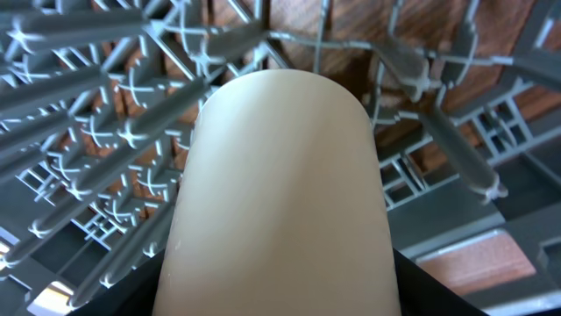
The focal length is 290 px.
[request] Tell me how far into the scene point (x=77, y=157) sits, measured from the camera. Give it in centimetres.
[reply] 23.1
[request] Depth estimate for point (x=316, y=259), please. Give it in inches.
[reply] 2.5
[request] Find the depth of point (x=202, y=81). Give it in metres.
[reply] 0.182
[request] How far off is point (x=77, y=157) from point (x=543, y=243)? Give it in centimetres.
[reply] 30.7
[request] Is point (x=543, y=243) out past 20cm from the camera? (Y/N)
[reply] N
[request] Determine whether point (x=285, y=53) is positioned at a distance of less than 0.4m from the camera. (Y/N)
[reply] Y
